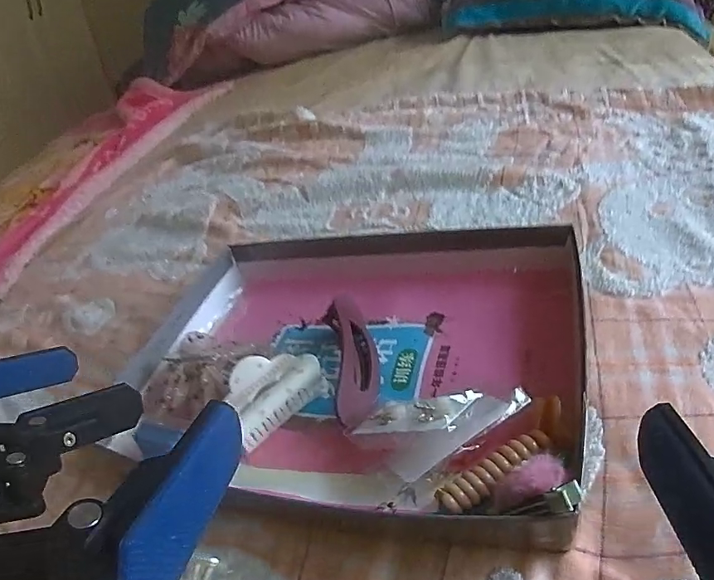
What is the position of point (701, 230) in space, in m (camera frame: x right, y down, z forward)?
(0.283, -0.048, 0.350)

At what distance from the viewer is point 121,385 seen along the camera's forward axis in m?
0.19

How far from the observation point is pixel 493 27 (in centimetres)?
104.4

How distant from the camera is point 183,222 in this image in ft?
2.00

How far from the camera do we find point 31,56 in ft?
6.95

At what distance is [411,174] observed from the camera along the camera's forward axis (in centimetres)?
52.9

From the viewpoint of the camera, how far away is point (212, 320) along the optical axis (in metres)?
0.43

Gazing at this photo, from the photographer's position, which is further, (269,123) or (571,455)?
(269,123)

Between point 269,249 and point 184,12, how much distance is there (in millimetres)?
1192

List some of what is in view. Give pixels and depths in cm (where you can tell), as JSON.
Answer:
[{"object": "shallow pink-lined box", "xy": [575, 306]}, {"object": "bagged earring card", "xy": [420, 414], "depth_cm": 26.5}]

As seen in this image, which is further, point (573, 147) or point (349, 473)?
point (573, 147)

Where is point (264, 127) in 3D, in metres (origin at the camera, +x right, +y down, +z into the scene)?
(-0.156, -0.259, 0.788)

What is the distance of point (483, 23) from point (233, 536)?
1.14m

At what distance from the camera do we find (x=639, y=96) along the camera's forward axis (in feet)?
1.87

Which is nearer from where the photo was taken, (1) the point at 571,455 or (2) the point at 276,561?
(1) the point at 571,455

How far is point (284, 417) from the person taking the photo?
12.36 inches

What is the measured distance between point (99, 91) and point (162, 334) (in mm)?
2927

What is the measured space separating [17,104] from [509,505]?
285.6cm
